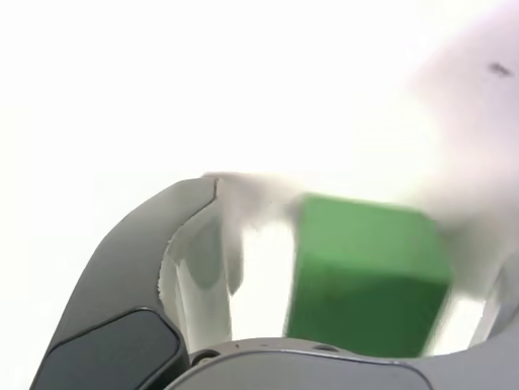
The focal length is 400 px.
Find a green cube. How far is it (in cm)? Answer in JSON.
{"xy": [366, 275], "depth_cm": 10.5}
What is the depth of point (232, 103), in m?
0.130
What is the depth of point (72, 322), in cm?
7.3
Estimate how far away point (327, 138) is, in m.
0.128
